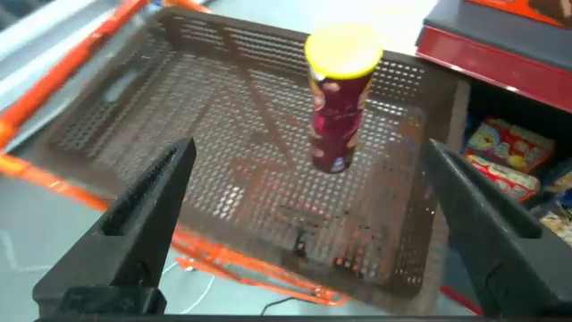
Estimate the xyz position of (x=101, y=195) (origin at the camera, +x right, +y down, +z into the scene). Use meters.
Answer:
(-0.248, 0.041, 0.391)

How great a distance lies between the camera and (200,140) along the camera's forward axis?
510mm

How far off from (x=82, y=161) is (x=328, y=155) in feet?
1.254

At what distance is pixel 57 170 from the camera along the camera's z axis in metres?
0.403

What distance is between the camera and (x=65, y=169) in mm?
414

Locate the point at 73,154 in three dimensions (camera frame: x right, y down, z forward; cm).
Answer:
(-33.4, -1.7, 45.6)

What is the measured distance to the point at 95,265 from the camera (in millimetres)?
69

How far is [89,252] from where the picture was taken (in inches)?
2.87

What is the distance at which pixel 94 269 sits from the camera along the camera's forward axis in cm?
6.8

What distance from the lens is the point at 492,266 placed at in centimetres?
8.4

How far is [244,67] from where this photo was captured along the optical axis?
0.568 m

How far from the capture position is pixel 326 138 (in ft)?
1.132

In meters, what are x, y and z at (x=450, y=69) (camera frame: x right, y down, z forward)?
(0.244, -0.141, 0.428)
